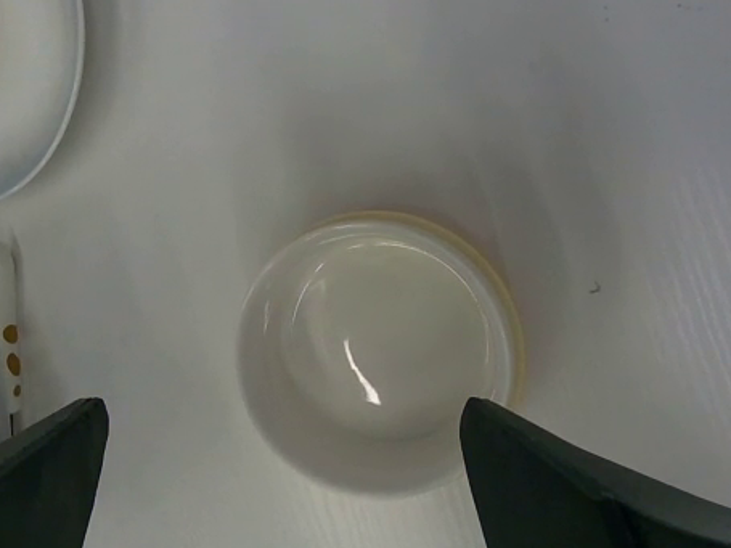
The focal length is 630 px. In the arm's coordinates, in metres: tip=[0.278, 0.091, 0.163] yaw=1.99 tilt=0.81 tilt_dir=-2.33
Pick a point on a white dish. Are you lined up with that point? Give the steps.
White dish: pixel (376, 323)
Where the gripper would land if it went straight down: (407, 333)
Error right in the image ≈ -0.014 m
Error up in the image ≈ 0.004 m
Image right, in the arm's axes = (cos(yaw), sin(yaw)) = (cos(1.99), sin(1.99)) = (-0.407, 0.913)
Image up, in the arm's axes = (-sin(yaw), cos(yaw)) = (-0.913, -0.407)
Move = error right × image right + error up × image up = -0.014 × (-0.407, 0.913) + 0.004 × (-0.913, -0.407) = (0.002, -0.014) m
New position = tip + move = (0.278, 0.091) + (0.002, -0.014) = (0.280, 0.077) m
Length of the move = √(0.002² + (-0.014)²) = 0.014 m
Lined up (within 0.02 m)? 0.014 < 0.02, so yes
